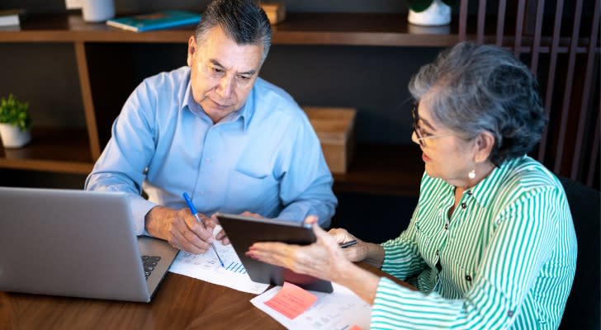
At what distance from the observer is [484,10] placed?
6.65 feet

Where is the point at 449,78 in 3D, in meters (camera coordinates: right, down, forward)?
(0.32, -0.19, 1.25)

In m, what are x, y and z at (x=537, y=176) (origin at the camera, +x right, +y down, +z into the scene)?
(0.52, 0.03, 1.27)

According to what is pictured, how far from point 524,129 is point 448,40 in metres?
0.94

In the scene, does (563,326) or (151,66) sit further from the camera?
(151,66)

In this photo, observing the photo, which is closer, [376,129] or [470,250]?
[470,250]

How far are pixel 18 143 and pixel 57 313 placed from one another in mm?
1714

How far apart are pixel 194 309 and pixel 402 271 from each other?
2.05 feet

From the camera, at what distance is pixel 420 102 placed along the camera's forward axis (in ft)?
4.27

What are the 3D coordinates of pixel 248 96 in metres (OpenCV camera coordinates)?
(-0.17, -0.22, 1.89)

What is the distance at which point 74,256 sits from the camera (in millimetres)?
1284

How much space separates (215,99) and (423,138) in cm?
71

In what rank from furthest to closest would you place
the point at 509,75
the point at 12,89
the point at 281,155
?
the point at 12,89
the point at 281,155
the point at 509,75

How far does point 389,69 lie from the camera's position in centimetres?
262

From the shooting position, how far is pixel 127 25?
2.36 m

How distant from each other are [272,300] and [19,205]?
59cm

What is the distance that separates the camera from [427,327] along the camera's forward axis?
3.90 ft

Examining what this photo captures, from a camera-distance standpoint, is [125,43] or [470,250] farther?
[125,43]

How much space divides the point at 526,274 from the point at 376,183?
1241mm

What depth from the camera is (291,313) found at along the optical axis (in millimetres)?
1301

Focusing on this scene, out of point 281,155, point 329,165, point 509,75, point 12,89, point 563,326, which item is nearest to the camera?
point 509,75

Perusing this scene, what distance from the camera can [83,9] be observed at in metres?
2.53

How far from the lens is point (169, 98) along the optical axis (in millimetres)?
1945
